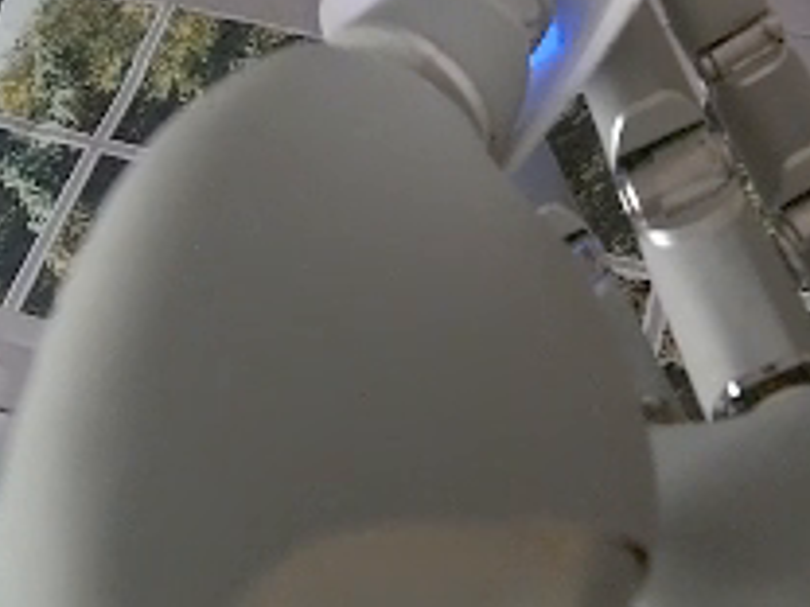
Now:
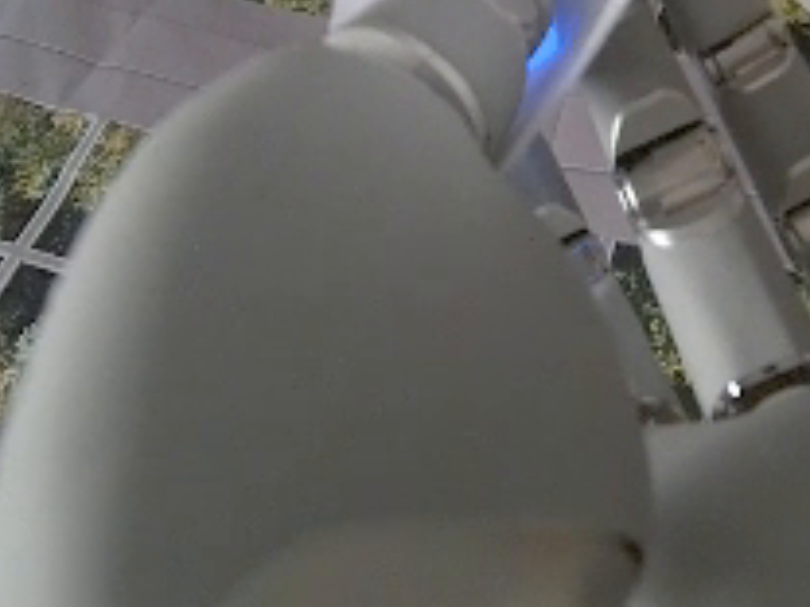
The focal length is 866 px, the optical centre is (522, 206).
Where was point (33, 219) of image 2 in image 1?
[109, 111]
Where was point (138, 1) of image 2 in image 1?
out of view
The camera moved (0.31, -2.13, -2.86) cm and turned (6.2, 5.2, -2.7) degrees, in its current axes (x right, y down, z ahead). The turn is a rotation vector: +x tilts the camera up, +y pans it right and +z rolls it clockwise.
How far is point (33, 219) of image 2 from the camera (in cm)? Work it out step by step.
In image 1: (109, 111)
Lens distortion: small, but non-square pixels can throw off triangulation
Depth by eye ≈ 61.8 cm
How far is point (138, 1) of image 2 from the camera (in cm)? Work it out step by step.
In image 1: out of view, so can't triangulate
Depth by eye ≈ 74.2 cm
